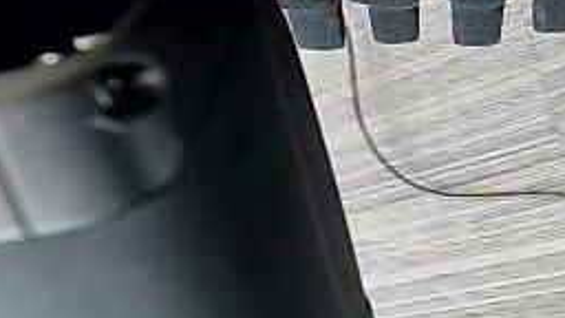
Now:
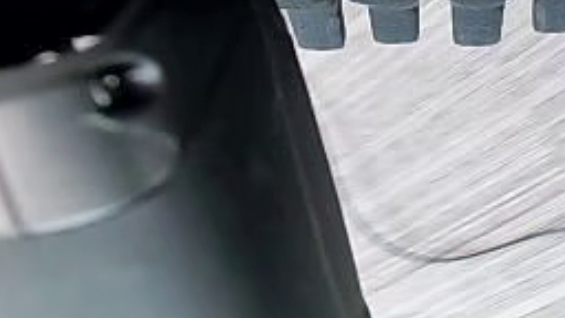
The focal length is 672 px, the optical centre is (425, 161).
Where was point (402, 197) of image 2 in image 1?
[403, 130]
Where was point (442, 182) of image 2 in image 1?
[436, 125]
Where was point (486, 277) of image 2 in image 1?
[456, 224]
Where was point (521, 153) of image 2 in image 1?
[516, 116]
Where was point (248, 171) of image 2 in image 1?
on the gripper
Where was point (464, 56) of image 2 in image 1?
hidden
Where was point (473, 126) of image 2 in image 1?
[478, 80]
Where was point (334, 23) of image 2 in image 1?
on the gripper
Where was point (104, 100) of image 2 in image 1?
on the gripper
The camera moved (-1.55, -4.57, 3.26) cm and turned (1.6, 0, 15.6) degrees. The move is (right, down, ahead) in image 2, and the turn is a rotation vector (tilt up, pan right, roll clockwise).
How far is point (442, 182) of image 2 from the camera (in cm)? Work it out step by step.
Same point in image 1: (436, 125)
Lens distortion: small
With the camera's turn undone = (436, 125) rotated by (-1.6, 0, -15.6) degrees = (428, 142)
Disparity in y = 142 - 182 = -40 px
Pixels from centre = 142 - 161 = -19 px
Depth = (focal length × move down - pixels from centre × move ahead) / disparity = (672 × (-4.57) - (-19) × 3.26) / (-40) = (-3071.04 - (-61.94)) / (-40) = -3009.1 / (-40) = 75.2 cm
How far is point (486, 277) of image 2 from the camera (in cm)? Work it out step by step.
Same point in image 1: (456, 224)
Lens distortion: small
With the camera's turn undone = (456, 224) rotated by (-1.6, 0, -15.6) degrees = (474, 232)
Disparity in y = 232 - 277 = -45 px
Pixels from centre = 232 - 161 = 71 px
Depth = (focal length × move down - pixels from centre × move ahead) / disparity = (672 × (-4.57) - 71 × 3.26) / (-45) = (-3071.04 - 231.46) / (-45) = -3302.5 / (-45) = 73.4 cm
